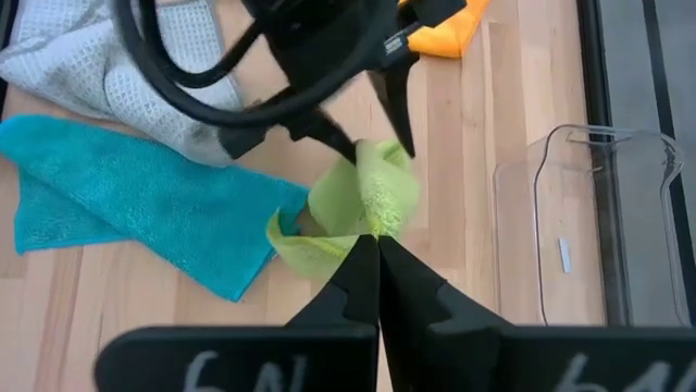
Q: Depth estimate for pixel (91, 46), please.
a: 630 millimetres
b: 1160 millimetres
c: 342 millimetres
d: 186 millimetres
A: c
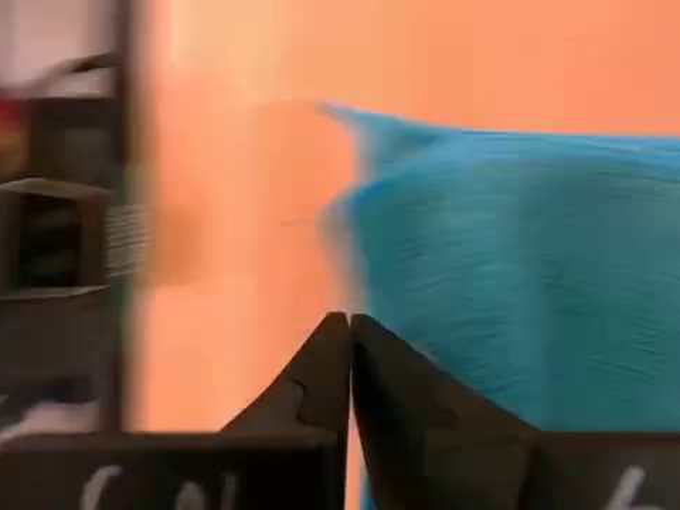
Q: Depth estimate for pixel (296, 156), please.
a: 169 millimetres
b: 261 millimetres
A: a
